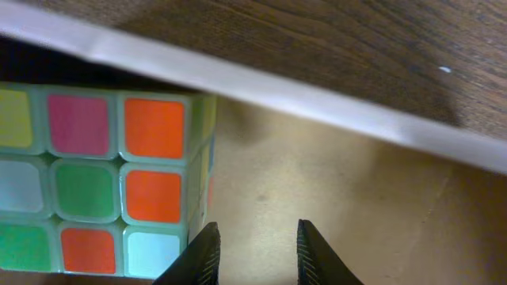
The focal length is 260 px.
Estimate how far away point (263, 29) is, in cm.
11.5
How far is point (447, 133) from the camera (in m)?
0.127
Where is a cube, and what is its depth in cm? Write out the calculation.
Pixel: (85, 183)
Endpoints: (51, 190), (119, 190)
Size in the image = 119 - 51 = 68 px
Real size ≈ 2.2 cm
Depth = focal length × real size / size in the image = 260 × 2.2 / 68 = 8.4 cm
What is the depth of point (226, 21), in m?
0.114
